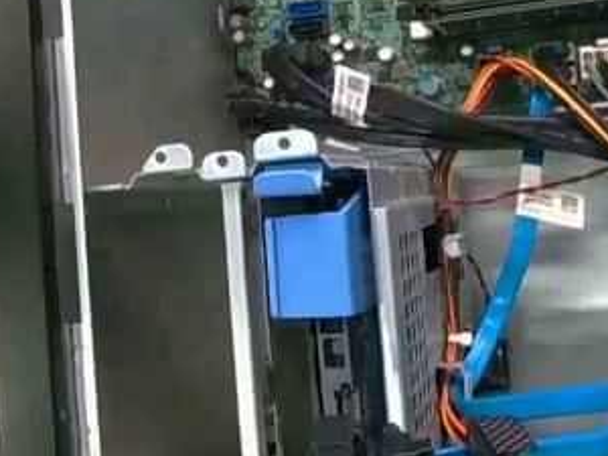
Of the pair pixel (17, 211) and pixel (124, 268), the one farther out is pixel (124, 268).
Of the pair pixel (25, 426) and pixel (185, 9), the one farther out is pixel (185, 9).
Of the pair pixel (499, 61) and pixel (359, 47), the one farther out is pixel (359, 47).
The depth of pixel (503, 3) is 31.3 centimetres.
